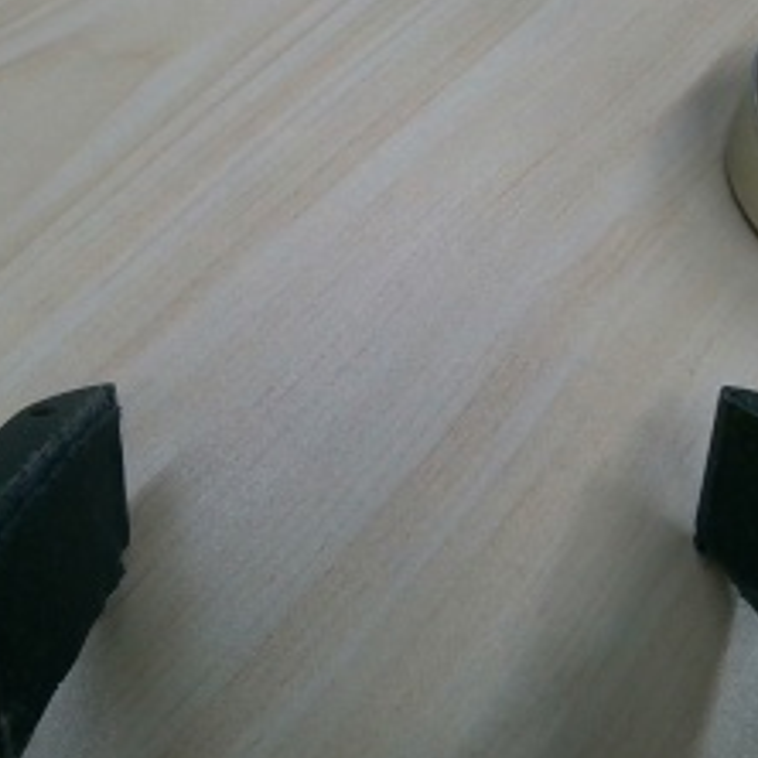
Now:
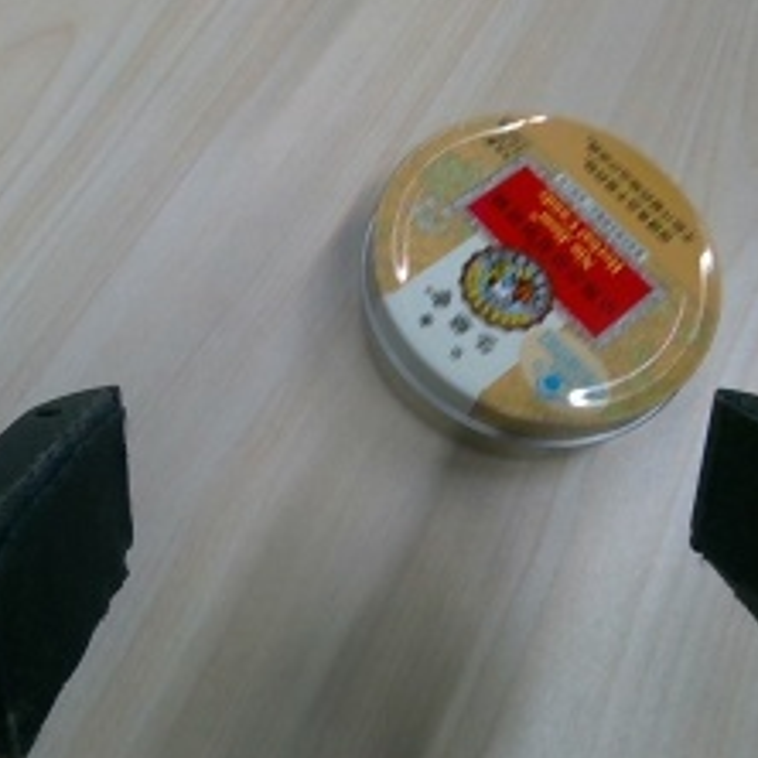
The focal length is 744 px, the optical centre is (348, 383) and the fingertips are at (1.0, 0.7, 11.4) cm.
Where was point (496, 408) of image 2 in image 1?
out of view
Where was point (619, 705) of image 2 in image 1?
out of view
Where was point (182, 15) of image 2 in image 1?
out of view
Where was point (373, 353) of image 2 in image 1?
[752, 189]
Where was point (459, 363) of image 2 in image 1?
out of view
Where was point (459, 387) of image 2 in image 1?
out of view
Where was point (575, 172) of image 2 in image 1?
out of view
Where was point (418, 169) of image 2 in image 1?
out of view
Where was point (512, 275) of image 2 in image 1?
out of view
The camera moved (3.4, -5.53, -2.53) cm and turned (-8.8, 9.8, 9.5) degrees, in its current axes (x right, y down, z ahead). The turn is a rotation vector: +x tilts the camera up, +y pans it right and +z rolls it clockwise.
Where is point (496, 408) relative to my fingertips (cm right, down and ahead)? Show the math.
In image 1: out of view, so can't triangulate
Depth ≈ 13.2 cm
Right of the camera = (x - centre x) · depth / focal length = (496 - 348) · 13.2 / 744 = 2.6 cm
Down from the camera = (y - centre y) · depth / focal length = (408 - 383) · 13.2 / 744 = 0.4 cm
From the fingertips = (right, down, depth) - fingertips = (2.6, 0.4, 13.2) - (1.0, 0.7, 11.4) = (1.6, -0.3, 1.8) cm
Between the fingers? no
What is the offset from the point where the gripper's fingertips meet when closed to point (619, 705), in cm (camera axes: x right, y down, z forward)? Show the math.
In image 1: out of view, so can't triangulate
Depth ≈ 14.0 cm
Right of the camera = (x - centre x) · depth / focal length = (619 - 348) · 14.0 / 744 = 5.1 cm
Down from the camera = (y - centre y) · depth / focal length = (705 - 383) · 14.0 / 744 = 6.1 cm
From the fingertips = (right, down, depth) - fingertips = (5.1, 6.1, 14.0) - (1.0, 0.7, 11.4) = (4.1, 5.4, 2.6) cm
Between the fingers? no
